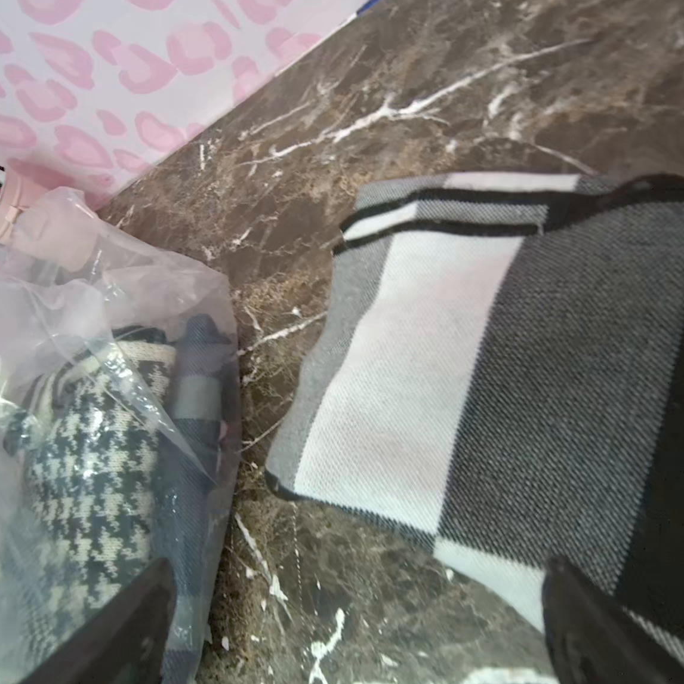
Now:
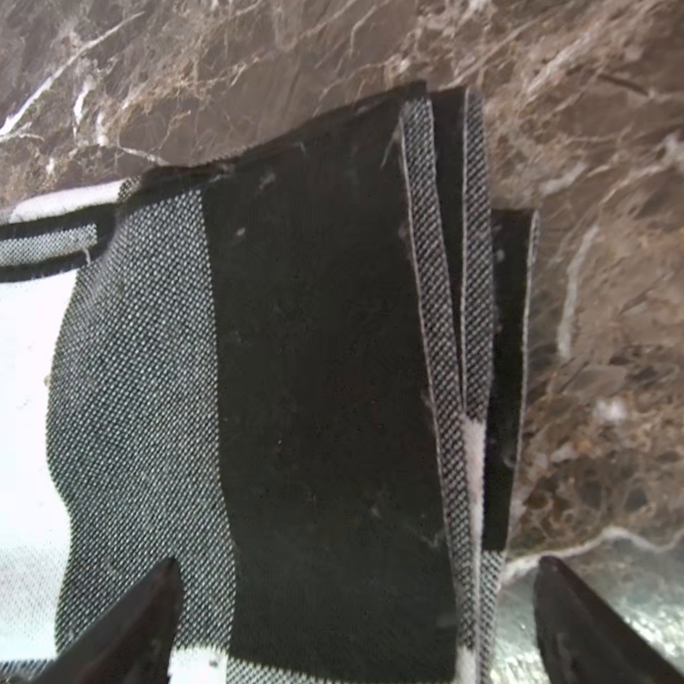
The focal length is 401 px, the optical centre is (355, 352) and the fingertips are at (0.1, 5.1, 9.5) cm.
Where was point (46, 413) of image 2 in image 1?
[482, 337]
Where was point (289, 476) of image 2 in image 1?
out of view
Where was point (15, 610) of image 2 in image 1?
[408, 481]
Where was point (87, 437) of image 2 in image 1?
[518, 370]
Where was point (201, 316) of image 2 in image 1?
[670, 310]
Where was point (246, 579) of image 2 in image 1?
[647, 548]
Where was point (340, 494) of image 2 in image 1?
out of view
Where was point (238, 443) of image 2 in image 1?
out of view
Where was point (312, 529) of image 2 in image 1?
out of view
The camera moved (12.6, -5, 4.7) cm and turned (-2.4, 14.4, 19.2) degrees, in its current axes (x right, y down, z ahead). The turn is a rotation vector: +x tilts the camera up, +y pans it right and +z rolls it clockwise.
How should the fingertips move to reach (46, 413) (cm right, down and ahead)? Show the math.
Same point in image 1: (482, 337)
Lens distortion: small
Without the rotation = (482, 337) rotated by (2.4, -14.4, -19.2) degrees = (365, 298)
Parallax in x = 365 − 46 = 319 px
Pixels from centre = 365 − 355 = 10 px
Depth = (focal length × move right − pixels from centre × move ahead) ÷ parallax = (401 × 12.6 − 10 × 4.7) ÷ 319 = (5052.6 − 47) ÷ 319 = 5005.6 ÷ 319 = 15.7 cm
Right of the camera ≈ -12.1 cm
Down from the camera ≈ 2.2 cm
Offset = (right, down, depth) − fingertips = (-12.1, 2.2, 15.7) − (0.1, 5.1, 9.5) = (-12.2, -2.9, 6.2) cm
Between the fingers? no
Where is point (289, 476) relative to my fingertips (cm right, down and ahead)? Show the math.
Same point in image 1: out of view, so can't triangulate
Depth by eye ≈ 13.3 cm
Right of the camera ≈ -2.2 cm
Down from the camera ≈ 3.8 cm
Offset = (right, down, depth) − fingertips = (-2.2, 3.8, 13.3) − (0.1, 5.1, 9.5) = (-2.3, -1.3, 3.8) cm
Between the fingers? no
